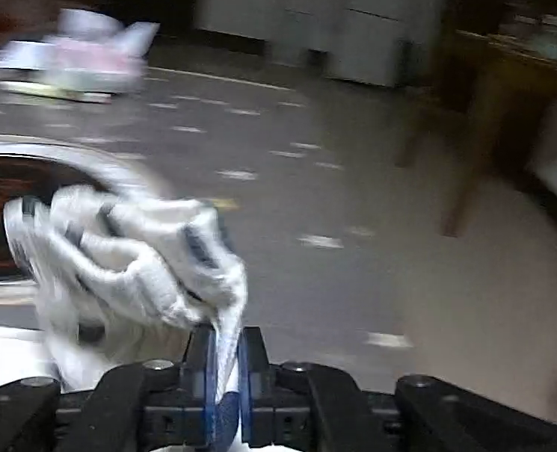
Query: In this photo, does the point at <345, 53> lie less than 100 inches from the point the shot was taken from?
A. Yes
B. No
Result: B. No
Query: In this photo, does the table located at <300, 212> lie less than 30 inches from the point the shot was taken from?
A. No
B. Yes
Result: B. Yes
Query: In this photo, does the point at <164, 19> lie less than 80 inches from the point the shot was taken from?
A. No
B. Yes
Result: A. No
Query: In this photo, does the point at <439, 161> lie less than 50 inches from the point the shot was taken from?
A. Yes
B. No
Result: B. No
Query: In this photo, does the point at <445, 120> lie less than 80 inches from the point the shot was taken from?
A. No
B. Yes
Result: A. No
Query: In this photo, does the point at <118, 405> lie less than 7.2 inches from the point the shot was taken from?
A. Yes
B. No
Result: A. Yes
